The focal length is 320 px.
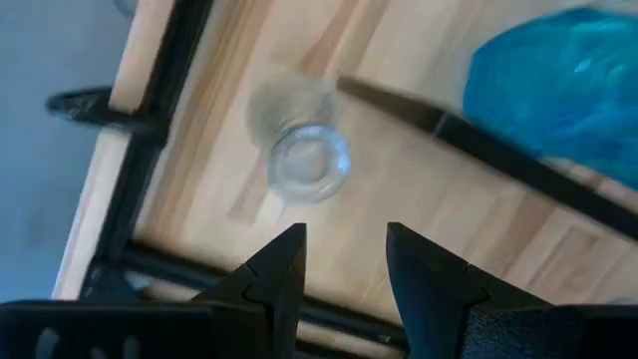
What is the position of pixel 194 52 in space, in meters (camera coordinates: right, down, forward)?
(-0.095, -0.098, 0.241)

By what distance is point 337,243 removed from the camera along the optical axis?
1.029ft

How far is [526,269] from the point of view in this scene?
1.172ft

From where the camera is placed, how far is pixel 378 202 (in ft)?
0.998

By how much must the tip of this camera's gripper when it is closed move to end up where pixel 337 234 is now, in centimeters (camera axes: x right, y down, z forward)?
(0.6, 3.1, 20.1)

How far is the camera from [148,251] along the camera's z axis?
0.924ft

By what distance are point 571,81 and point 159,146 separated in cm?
25.5

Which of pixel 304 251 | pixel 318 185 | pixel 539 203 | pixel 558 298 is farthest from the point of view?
pixel 558 298

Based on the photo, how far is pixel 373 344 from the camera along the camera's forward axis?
0.349m

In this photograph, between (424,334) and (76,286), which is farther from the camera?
(76,286)

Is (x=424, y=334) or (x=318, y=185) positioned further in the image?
(x=318, y=185)

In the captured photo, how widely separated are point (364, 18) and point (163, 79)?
15.7cm

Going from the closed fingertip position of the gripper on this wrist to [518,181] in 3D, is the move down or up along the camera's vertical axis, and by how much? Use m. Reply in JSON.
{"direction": "up", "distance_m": 0.019}

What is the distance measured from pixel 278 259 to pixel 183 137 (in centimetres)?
21.7

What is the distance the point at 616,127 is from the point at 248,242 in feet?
0.875

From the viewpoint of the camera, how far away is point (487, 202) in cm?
32.0

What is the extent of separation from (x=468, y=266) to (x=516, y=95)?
12.7cm

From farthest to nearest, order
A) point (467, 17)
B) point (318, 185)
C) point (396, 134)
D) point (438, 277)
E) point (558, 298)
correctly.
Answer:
point (558, 298), point (396, 134), point (467, 17), point (318, 185), point (438, 277)

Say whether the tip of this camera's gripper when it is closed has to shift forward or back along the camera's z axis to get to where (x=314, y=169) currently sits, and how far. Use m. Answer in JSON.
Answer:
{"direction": "forward", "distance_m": 0.025}

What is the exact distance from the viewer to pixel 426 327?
7.6cm

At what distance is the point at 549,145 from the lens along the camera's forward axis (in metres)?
0.151

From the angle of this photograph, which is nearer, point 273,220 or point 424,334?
point 424,334

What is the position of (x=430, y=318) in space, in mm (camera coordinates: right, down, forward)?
(25, 32, 74)

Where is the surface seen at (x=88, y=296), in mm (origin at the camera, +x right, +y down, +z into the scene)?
(-199, 98, 272)

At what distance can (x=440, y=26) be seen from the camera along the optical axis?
0.215 meters

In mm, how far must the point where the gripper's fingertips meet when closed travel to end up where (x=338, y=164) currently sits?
37

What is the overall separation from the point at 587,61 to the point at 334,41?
166 millimetres
